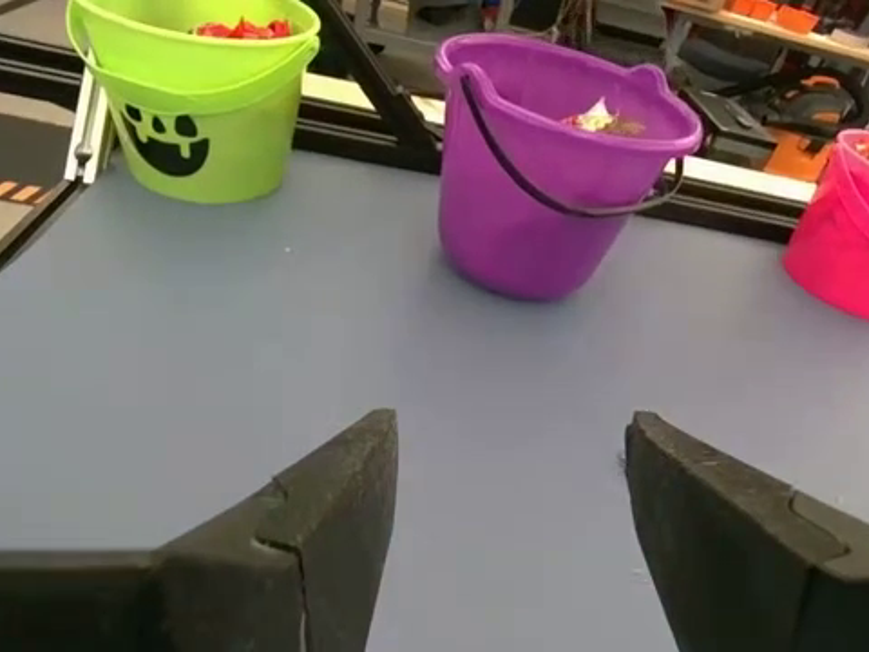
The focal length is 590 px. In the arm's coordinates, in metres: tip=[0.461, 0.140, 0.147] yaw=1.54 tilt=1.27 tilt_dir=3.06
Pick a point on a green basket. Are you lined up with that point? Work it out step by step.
Green basket: pixel (205, 142)
Spot straight below the gripper: below the picture
Error right in the picture ≈ -0.159 m
Error up in the picture ≈ 0.288 m
Picture right, in the arm's axes = (cos(yaw), sin(yaw)) = (cos(1.54), sin(1.54)) = (0.031, 1.000)
Picture up, in the arm's axes = (-sin(yaw), cos(yaw)) = (-1.000, 0.031)
Move = error right · picture right + error up · picture up = -0.159 · (0.031, 1.000) + 0.288 · (-1.000, 0.031) = (-0.293, -0.150) m
Target = tip + move = (0.461, 0.140) + (-0.293, -0.150) = (0.168, -0.010) m
Distance to move = √((-0.293)² + (-0.150)²) = 0.329 m
Lined up (within 0.02 m)? 0.329 ≥ 0.02, so no
